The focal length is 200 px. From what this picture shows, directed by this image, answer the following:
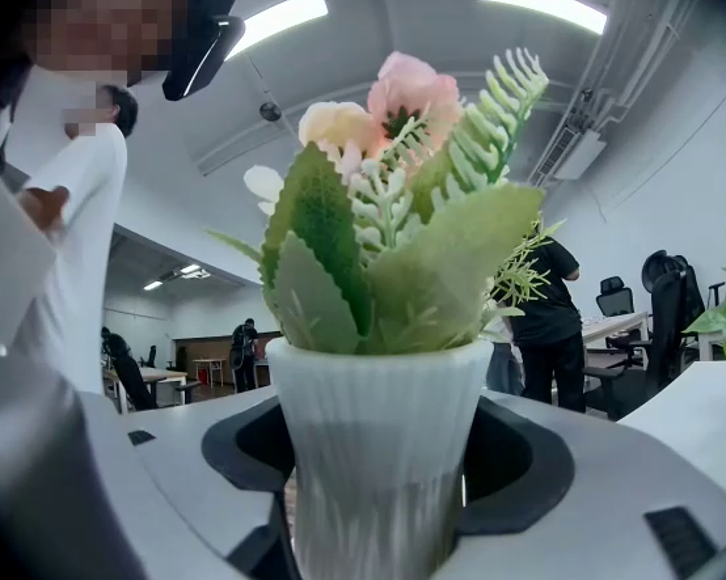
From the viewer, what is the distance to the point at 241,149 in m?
2.184

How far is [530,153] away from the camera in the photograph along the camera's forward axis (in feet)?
7.320

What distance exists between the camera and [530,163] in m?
2.391

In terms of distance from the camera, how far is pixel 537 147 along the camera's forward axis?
2073 mm

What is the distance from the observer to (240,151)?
7.210ft

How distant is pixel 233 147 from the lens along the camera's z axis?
212.0cm

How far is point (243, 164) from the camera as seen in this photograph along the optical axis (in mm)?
2501

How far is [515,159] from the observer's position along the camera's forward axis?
2401 mm
